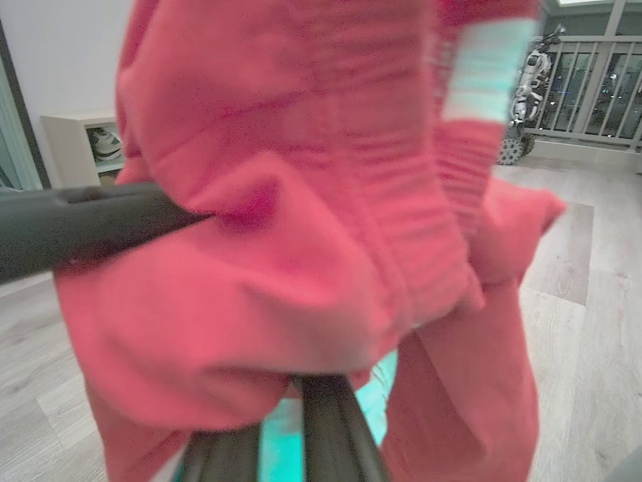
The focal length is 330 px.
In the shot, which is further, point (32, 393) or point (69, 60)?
point (69, 60)

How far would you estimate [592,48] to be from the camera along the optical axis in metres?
2.931

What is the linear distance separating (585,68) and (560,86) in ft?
0.669

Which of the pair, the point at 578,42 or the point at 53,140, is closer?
the point at 53,140

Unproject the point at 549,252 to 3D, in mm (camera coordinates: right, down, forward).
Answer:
(907, 44, 1434)

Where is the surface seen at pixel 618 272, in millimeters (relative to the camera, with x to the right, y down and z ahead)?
(1074, 113, 1309)

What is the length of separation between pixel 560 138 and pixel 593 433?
3.256 metres

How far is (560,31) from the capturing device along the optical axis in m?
2.741

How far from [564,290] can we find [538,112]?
7.463ft

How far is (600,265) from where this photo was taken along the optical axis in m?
1.350

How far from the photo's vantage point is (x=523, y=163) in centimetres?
284.3

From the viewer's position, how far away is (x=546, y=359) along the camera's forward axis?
2.908 feet

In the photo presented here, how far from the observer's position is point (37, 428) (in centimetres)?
63.4

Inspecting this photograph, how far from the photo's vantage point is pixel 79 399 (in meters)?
0.698

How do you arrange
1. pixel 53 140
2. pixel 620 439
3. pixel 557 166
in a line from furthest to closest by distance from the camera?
pixel 557 166, pixel 53 140, pixel 620 439

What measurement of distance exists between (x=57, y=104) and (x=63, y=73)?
0.128m

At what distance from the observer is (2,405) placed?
2.199 ft

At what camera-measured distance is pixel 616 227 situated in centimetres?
170.3

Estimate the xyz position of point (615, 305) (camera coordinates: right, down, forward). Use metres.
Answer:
(0.907, 0.200, 1.117)

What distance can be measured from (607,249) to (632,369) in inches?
31.20

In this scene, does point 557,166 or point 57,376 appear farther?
point 557,166

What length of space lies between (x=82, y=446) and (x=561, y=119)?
3.987m

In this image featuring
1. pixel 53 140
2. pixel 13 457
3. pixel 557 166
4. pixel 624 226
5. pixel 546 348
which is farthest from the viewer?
pixel 557 166
